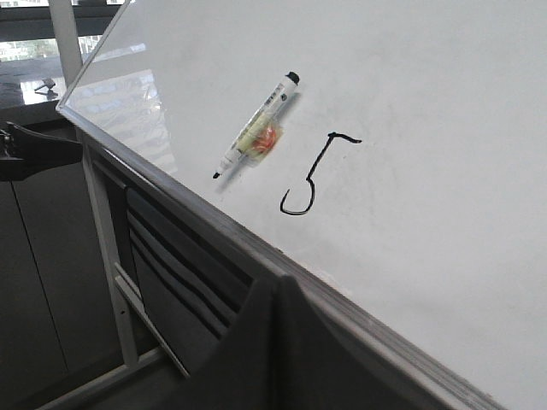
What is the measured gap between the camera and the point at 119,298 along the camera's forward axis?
3.725 feet

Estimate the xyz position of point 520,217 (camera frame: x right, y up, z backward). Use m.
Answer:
(0.152, -0.013, -0.264)

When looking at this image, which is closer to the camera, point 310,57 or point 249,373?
point 249,373

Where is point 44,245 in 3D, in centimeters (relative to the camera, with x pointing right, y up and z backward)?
(-54.1, -11.6, -98.4)

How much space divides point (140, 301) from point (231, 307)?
52.6 centimetres

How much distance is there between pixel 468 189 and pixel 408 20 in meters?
0.178

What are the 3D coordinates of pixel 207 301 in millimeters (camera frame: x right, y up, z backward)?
(-96, -145, -579)

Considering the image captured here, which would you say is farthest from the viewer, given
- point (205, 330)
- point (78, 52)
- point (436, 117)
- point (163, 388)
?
point (163, 388)

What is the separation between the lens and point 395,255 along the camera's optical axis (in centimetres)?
30.1

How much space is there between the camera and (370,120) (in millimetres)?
359

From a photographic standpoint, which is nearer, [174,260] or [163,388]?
[174,260]

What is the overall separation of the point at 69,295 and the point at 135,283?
9.55 inches

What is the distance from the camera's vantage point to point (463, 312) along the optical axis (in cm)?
26.3

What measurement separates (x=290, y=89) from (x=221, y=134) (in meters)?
0.109

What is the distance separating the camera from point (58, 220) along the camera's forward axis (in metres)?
0.978

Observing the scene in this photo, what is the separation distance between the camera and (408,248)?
0.975 ft

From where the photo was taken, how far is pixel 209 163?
472 mm

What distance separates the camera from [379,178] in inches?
13.09

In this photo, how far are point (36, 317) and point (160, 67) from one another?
76.4 centimetres

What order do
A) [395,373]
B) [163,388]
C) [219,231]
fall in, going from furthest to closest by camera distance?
[163,388] → [219,231] → [395,373]

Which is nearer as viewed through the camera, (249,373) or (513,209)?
(249,373)

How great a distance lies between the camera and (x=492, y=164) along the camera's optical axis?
0.937 feet

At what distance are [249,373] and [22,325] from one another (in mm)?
1179
